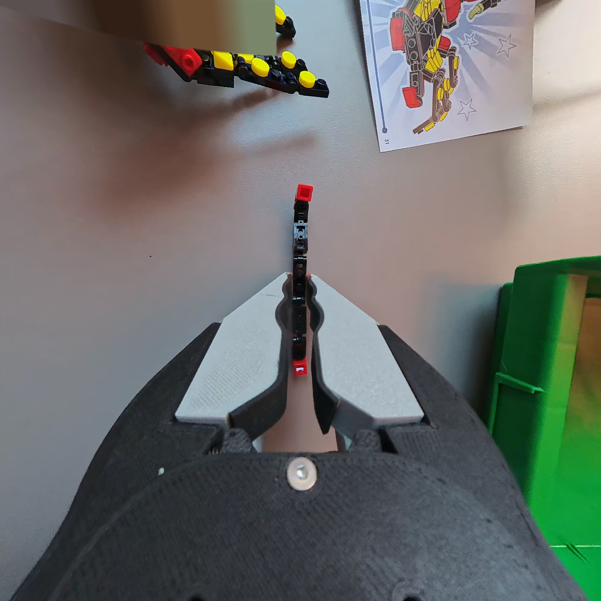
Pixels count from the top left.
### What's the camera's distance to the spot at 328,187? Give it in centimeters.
Looks like 15.4 centimeters.

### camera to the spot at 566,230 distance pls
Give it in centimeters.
Roughly 17.2 centimeters from the viewpoint.

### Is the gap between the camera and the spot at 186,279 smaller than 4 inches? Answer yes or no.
No

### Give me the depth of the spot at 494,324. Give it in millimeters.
Its depth is about 171 millimeters.

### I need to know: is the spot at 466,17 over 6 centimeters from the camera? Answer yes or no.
Yes

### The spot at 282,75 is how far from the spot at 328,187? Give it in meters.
Around 0.057 meters, point to point.

